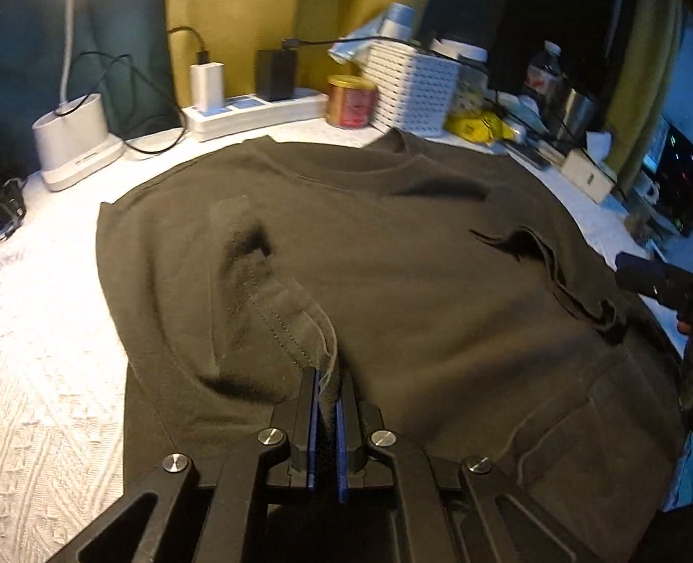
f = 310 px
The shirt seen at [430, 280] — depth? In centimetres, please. approximately 19.3 cm
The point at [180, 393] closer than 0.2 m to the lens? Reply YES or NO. YES
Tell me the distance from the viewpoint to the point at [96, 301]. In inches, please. approximately 5.5 in
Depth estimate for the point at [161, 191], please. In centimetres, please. approximately 20.8 cm
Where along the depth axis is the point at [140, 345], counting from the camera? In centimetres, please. approximately 12.1 cm
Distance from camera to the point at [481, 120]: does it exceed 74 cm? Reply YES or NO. NO
